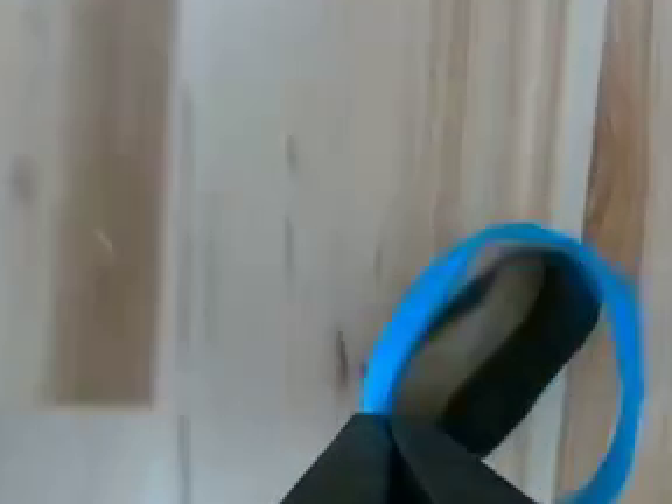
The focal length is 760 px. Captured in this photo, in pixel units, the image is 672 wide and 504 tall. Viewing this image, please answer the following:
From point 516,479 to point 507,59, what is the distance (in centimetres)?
8.8

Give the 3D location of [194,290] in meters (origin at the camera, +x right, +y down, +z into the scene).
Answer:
(-0.027, 0.008, 0.143)

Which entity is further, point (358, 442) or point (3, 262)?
point (3, 262)

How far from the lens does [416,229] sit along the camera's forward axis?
0.153 meters

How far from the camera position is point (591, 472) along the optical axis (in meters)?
0.166

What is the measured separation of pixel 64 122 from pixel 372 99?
58 mm

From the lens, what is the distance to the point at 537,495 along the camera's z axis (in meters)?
0.163

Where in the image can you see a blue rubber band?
(409, 323)

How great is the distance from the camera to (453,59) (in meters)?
0.154

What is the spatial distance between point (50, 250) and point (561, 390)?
0.356 ft

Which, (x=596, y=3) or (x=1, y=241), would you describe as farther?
(x=596, y=3)

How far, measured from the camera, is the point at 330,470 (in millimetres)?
82

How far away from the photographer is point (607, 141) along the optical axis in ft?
0.535

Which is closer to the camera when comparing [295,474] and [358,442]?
[358,442]

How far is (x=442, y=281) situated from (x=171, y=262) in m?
0.054

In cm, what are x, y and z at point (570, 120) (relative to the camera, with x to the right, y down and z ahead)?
(4.9, -2.7, 16.1)

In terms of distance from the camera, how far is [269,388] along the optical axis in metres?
0.147

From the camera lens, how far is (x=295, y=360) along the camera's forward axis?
149 millimetres
